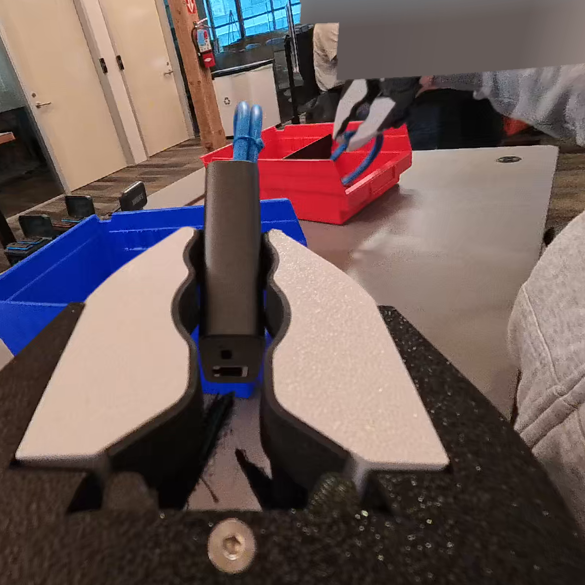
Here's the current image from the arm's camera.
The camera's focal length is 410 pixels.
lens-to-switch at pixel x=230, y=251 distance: 11.3 centimeters
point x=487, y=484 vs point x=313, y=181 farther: point x=313, y=181
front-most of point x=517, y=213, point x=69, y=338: point x=69, y=338
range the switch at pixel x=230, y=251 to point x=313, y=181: 50.0 centimeters
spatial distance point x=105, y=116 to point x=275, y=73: 208.6 centimeters
